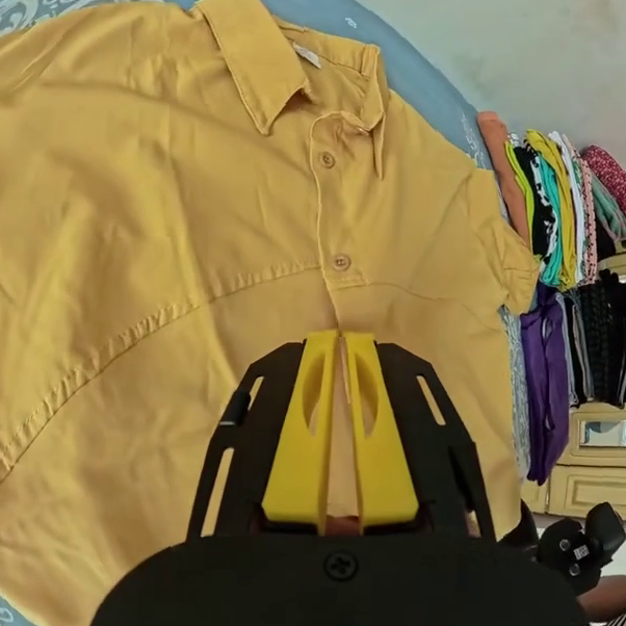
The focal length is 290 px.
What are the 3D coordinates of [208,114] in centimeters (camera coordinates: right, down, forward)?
(-6.9, -12.9, 16.2)

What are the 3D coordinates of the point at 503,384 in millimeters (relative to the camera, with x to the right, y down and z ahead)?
(252, 90, 326)

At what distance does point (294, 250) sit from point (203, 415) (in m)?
0.11

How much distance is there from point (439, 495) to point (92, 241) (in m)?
0.17

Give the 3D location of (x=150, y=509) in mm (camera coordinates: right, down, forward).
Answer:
(-80, 89, 107)

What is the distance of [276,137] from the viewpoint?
0.636 feet

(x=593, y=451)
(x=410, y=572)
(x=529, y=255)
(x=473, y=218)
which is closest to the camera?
(x=410, y=572)

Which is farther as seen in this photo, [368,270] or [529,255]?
[529,255]

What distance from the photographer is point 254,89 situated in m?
0.18

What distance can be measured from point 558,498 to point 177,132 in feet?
6.27

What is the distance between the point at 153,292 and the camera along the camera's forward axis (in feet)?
0.43

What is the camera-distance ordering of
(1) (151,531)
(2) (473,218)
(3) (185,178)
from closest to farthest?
(1) (151,531) → (3) (185,178) → (2) (473,218)

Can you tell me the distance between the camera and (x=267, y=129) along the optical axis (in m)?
0.19

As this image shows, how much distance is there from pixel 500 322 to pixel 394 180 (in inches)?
9.52

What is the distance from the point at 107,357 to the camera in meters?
0.11

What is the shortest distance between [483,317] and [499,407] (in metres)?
0.12

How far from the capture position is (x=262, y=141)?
0.19m

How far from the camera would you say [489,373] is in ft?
1.02

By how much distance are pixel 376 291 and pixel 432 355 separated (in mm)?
85

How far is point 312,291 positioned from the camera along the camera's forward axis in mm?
190

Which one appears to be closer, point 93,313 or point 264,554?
point 264,554

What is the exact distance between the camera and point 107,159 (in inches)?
4.86

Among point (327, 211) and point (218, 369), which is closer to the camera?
point (218, 369)
